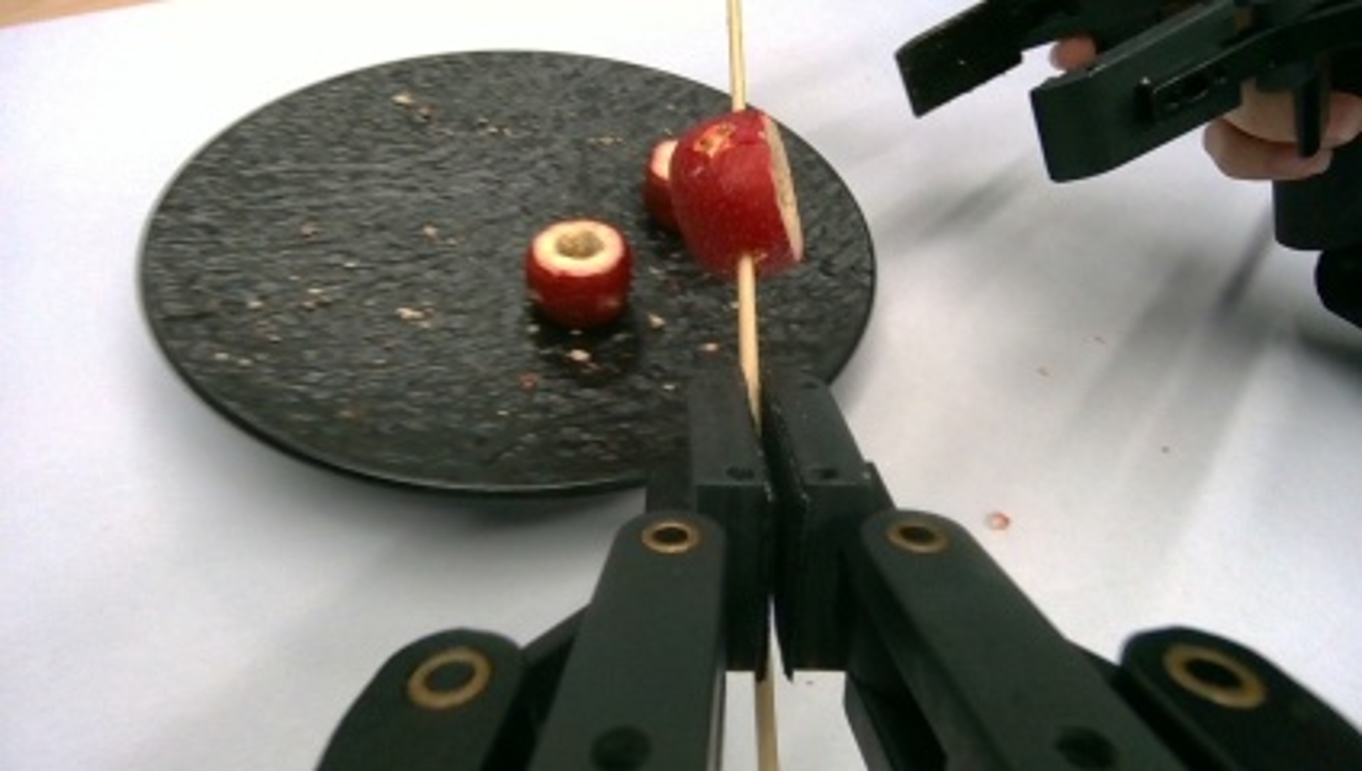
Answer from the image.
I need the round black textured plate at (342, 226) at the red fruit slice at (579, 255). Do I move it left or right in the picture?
right
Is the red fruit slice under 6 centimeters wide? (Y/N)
Y
